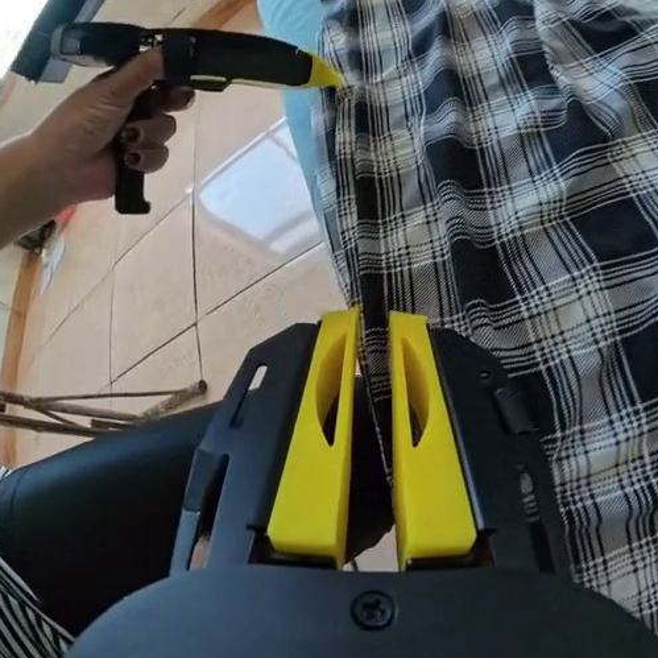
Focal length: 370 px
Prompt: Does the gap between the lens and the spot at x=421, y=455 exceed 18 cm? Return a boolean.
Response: False

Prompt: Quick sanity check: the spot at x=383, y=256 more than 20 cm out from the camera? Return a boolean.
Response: False

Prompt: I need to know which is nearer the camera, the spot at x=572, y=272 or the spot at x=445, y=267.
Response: The spot at x=572, y=272 is closer to the camera.

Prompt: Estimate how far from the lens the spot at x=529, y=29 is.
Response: I'd say 14.4 cm.

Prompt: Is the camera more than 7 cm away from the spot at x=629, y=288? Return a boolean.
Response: True

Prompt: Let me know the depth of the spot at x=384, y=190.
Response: Somewhere near 16.7 cm.

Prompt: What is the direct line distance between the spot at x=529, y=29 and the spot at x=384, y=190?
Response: Close to 12.9 cm.

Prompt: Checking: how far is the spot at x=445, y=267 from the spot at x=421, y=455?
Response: About 9.0 cm.

